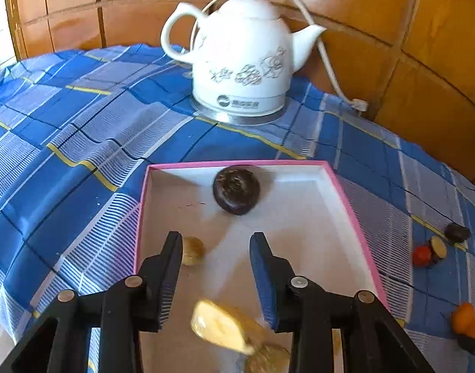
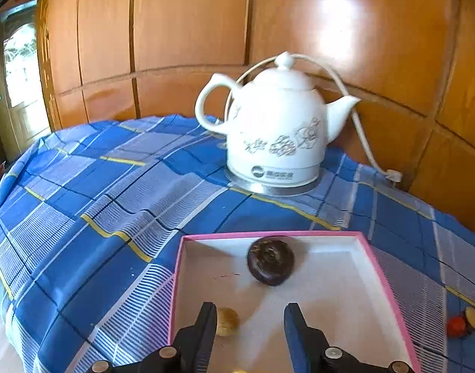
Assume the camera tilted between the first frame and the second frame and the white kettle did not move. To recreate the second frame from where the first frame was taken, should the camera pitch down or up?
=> up
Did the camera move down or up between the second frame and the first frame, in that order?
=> down
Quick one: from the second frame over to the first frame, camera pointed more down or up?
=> down
